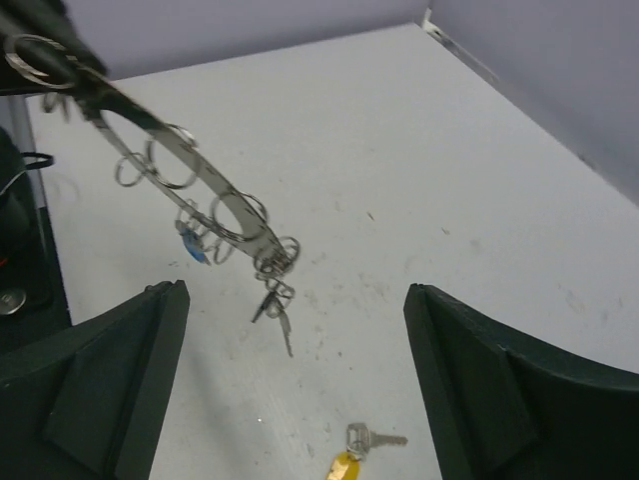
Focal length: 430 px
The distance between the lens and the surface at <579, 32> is 63.9 centimeters.
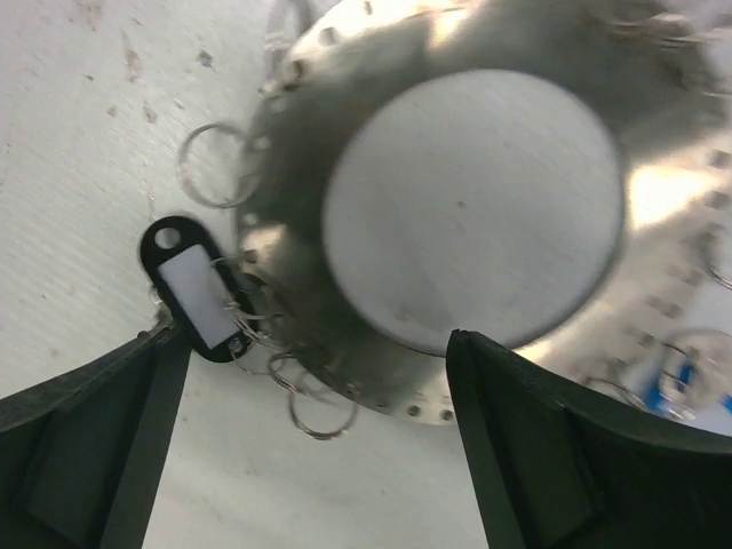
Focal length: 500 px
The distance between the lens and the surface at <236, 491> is 19.0 centimeters.
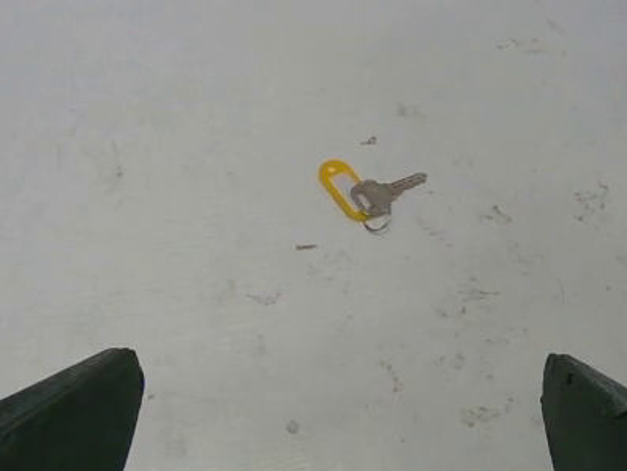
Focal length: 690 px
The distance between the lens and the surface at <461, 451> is 35.2 centimeters.
